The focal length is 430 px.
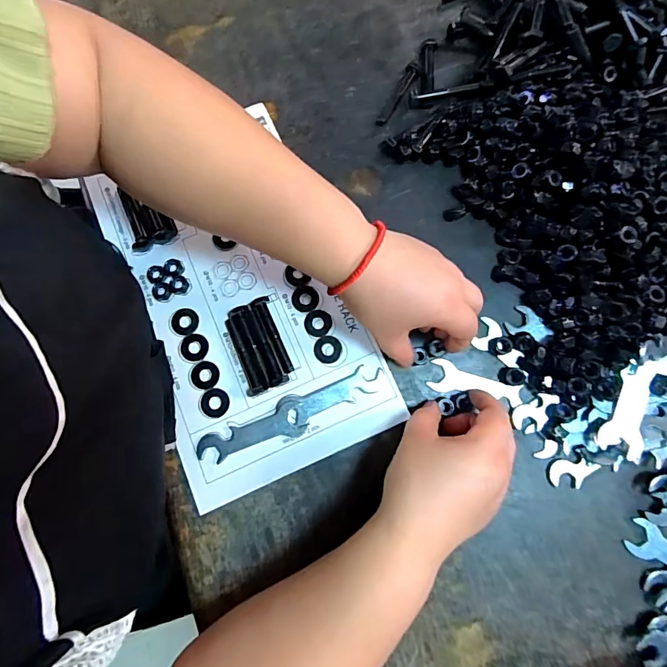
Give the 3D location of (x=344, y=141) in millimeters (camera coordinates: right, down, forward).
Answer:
(10, -193, 416)

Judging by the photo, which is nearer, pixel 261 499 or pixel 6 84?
pixel 6 84

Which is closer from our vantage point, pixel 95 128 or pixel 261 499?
pixel 95 128

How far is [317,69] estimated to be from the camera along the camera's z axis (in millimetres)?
427

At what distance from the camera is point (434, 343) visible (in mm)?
383

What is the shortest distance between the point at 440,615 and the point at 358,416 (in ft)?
0.53

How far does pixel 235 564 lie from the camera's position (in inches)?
13.99

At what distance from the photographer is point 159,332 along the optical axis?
14.59 inches

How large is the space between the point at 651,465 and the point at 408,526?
0.23 meters

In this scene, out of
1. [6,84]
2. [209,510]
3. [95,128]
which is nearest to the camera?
[6,84]

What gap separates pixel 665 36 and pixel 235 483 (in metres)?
0.57

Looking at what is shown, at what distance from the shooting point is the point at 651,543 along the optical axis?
0.37 m

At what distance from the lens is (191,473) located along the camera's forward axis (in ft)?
1.17

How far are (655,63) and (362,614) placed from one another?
53.3 centimetres

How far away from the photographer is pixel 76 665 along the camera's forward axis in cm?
18.3

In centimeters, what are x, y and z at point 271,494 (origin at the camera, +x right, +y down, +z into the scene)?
(-5.2, 13.3, 36.4)

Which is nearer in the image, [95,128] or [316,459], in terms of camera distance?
[95,128]

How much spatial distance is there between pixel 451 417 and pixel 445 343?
6.2 cm

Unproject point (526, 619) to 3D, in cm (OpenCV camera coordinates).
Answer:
(14.8, 22.0, 36.2)

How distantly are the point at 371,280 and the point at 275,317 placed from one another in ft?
0.40

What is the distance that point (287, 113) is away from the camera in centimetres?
41.7

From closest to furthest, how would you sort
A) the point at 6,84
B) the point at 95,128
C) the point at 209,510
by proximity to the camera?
the point at 6,84, the point at 95,128, the point at 209,510

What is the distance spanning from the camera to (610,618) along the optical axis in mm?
364
